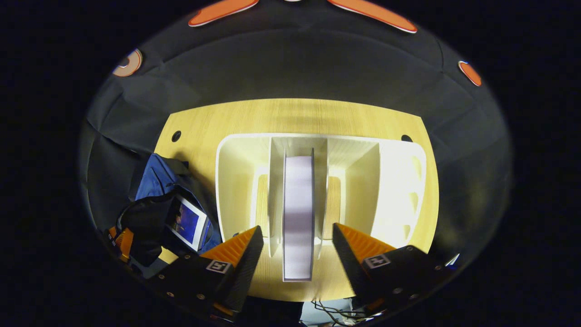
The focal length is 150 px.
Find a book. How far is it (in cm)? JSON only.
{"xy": [297, 214], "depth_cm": 12.9}
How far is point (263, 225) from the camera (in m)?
0.351
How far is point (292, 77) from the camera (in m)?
0.300
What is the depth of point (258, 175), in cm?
36.7
